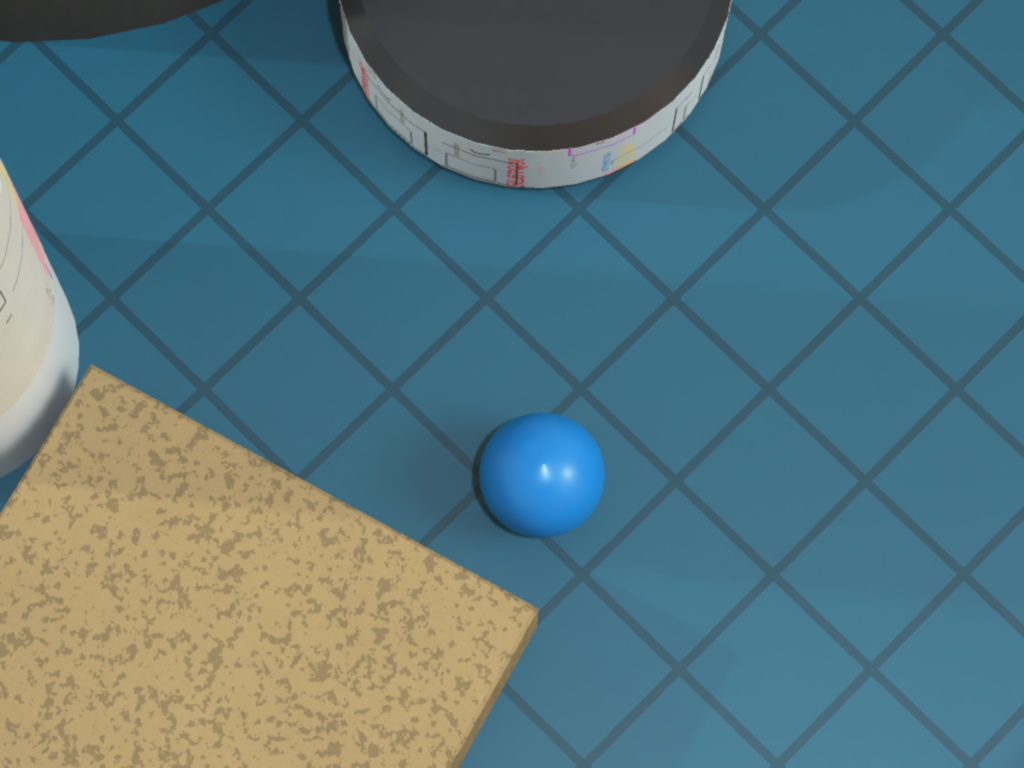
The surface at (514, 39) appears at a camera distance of 655 mm.
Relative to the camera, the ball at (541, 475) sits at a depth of 642 mm.
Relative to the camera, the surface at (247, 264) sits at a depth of 679 mm.
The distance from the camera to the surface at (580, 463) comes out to 645 mm.
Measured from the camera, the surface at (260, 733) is 630 mm away.
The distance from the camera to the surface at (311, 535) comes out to 640 mm.
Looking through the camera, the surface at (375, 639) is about 635 mm away.
